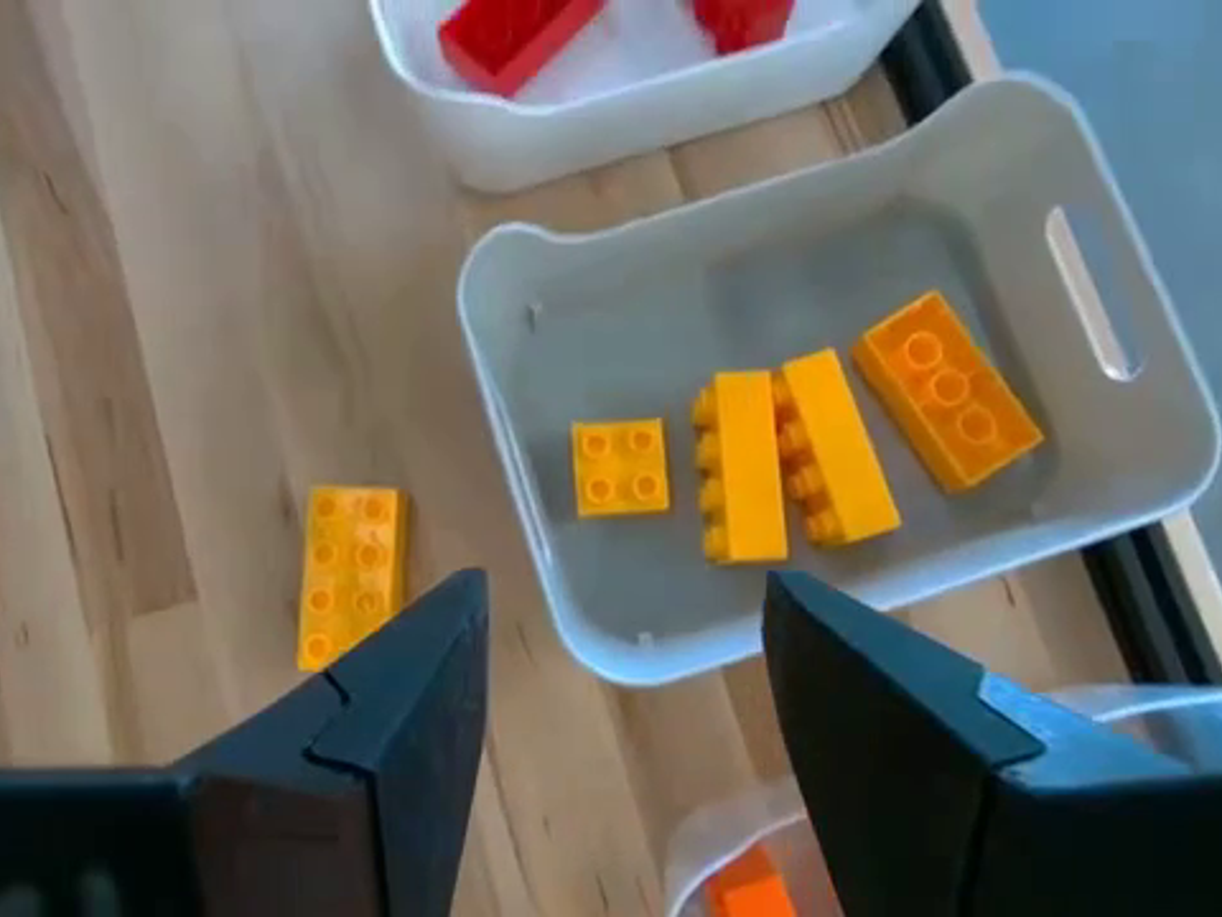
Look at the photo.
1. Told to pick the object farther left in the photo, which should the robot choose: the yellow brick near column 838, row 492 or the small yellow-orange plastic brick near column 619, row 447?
the small yellow-orange plastic brick
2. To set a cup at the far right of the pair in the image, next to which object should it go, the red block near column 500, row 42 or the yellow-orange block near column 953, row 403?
the yellow-orange block
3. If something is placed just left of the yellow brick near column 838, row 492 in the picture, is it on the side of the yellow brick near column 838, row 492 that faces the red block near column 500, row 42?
yes
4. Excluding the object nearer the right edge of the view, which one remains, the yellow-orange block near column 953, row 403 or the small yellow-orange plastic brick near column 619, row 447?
the small yellow-orange plastic brick
